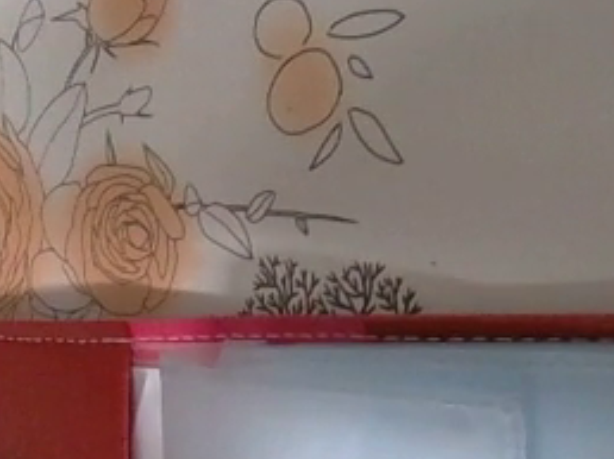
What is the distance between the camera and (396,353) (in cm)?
12.4

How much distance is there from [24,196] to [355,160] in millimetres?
72

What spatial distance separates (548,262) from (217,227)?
0.168 feet

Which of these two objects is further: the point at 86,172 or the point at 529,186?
the point at 86,172

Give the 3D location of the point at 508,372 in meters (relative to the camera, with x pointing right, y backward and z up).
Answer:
(0.024, -0.116, -0.017)

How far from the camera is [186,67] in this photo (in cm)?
14.8

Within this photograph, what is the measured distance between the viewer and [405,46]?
0.127 m

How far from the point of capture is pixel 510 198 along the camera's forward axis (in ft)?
0.394

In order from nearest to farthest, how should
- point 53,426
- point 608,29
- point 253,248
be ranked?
point 608,29
point 253,248
point 53,426

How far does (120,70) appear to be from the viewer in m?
0.156

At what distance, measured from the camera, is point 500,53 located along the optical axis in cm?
12.0

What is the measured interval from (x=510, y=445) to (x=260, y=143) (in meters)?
0.056

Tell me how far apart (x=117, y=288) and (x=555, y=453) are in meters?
0.079

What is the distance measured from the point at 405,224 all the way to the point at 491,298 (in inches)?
0.59

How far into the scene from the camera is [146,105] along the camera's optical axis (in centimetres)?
15.4

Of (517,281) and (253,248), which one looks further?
(253,248)

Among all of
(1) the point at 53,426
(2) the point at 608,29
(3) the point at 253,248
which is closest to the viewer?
(2) the point at 608,29

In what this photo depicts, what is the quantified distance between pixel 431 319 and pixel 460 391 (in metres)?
0.011

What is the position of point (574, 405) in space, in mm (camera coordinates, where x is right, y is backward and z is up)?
(30, -111, -20)

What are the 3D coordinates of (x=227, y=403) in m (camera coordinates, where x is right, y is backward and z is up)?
(-0.012, -0.138, -0.026)

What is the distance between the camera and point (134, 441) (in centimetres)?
15.2

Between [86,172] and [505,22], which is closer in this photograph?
[505,22]

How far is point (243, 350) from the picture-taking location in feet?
0.453
